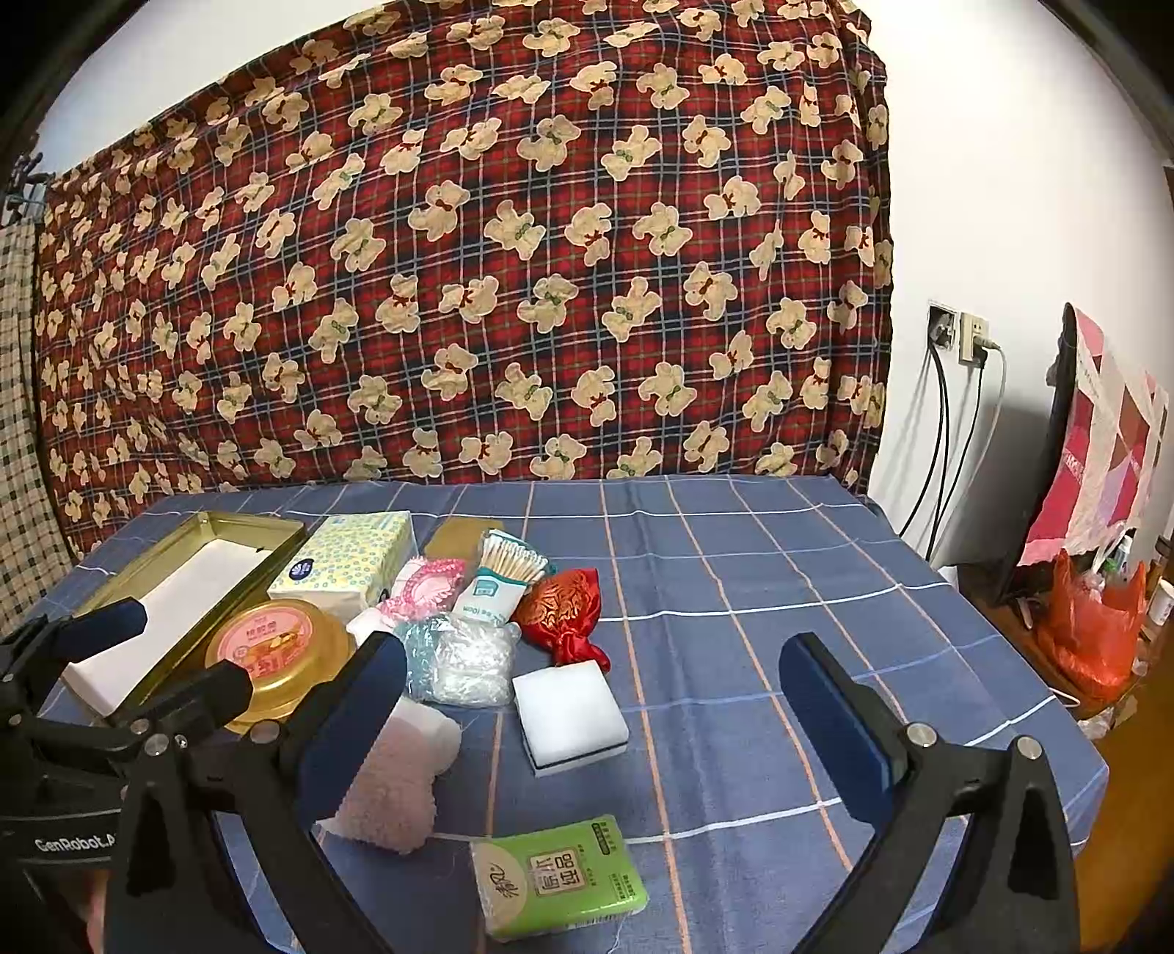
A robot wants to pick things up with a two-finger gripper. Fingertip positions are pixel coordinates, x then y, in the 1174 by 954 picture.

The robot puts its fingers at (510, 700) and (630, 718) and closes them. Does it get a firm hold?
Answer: Yes

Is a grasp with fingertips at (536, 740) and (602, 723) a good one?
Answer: No

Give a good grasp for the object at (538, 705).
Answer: [[505, 740], [627, 710]]

